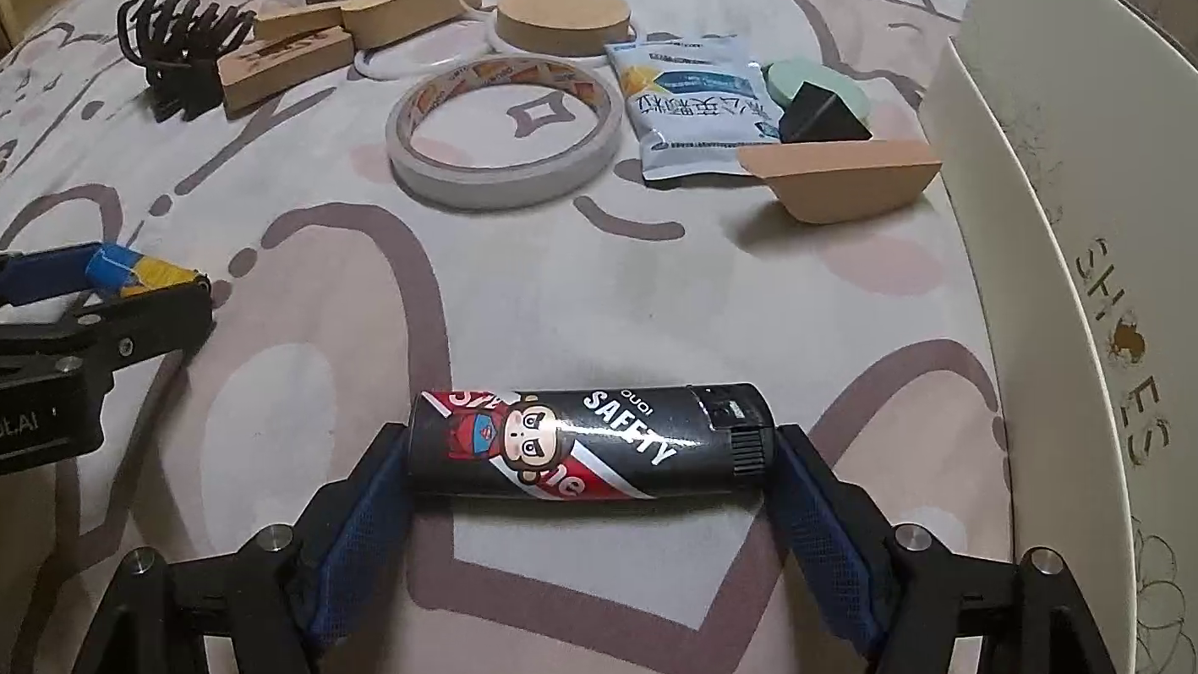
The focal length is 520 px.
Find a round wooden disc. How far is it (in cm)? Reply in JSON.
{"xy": [565, 19], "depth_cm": 21.6}
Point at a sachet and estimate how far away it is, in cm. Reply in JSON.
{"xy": [696, 105], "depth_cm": 18.9}
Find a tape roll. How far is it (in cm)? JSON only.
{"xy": [502, 130], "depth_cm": 18.9}
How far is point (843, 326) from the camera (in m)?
0.14
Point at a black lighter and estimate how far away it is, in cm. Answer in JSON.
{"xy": [590, 441], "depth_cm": 10.4}
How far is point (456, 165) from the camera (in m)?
0.18
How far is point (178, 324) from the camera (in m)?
0.12
